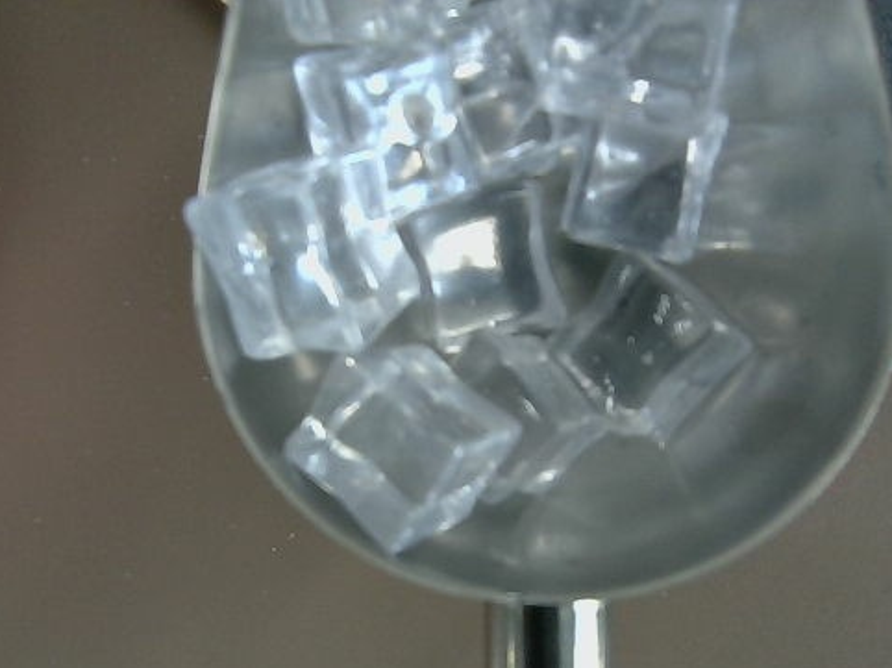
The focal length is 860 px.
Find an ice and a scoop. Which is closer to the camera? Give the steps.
Ice: at (398, 441), depth ≈ 14.4 cm
Scoop: at (805, 248), depth ≈ 20.1 cm
Depths: 14.4 < 20.1
Answer: ice
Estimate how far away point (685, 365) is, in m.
0.155
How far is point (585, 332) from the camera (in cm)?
15.3
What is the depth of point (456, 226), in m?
0.150
